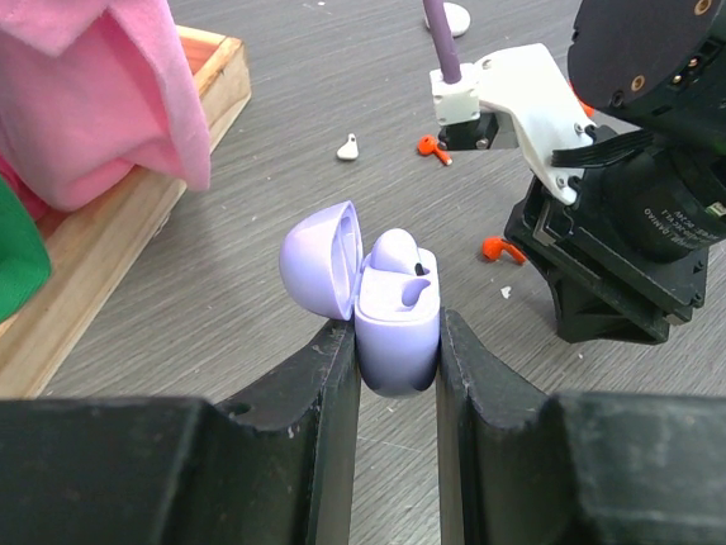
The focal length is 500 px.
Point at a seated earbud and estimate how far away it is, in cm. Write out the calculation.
Position in the image: (394, 252)
Edges: (373, 247), (418, 254)
Size in pixels = sqrt((418 - 373)**2 + (254 - 247)**2) = 46 px
Actual size ~ 1.2 cm
Distance = focal length * actual size / size in pixels = 500 * 1.2 / 46 = 13.0 cm
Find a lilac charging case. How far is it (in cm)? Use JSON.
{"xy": [394, 308], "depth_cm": 11.3}
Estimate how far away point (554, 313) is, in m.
0.332
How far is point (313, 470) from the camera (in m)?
0.068
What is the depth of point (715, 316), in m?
0.347
